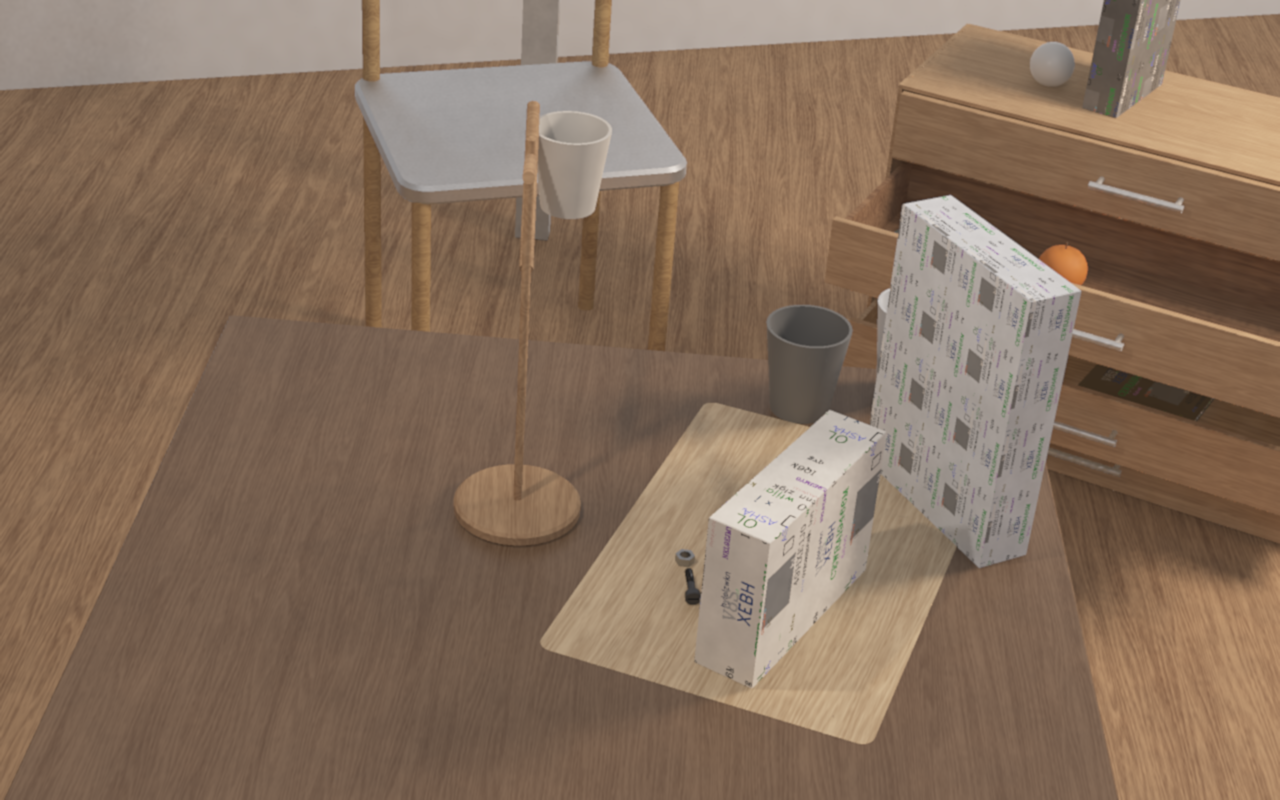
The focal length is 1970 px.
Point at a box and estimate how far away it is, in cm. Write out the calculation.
Pixel: (788, 547)
Edge pixels: (696, 639), (885, 440)
Size in the image = sqrt((885 - 696)^2 + (639 - 440)^2) = 274 px
Real size: about 25.1 cm
Distance from the camera = focal length * real size / size in the image = 1970 * 25.1 / 274 = 180.5 cm
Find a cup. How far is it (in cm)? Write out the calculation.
Pixel: (805, 360)
Edge pixels: (768, 364), (842, 364)
Size in the image = 842 - 768 = 74 px
Real size: about 7.6 cm
Distance from the camera = focal length * real size / size in the image = 1970 * 7.6 / 74 = 202.3 cm
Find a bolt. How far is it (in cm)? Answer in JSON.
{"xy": [691, 589], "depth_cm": 178.4}
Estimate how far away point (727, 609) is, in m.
1.671
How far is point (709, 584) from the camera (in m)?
1.670
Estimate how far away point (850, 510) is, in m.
1.756
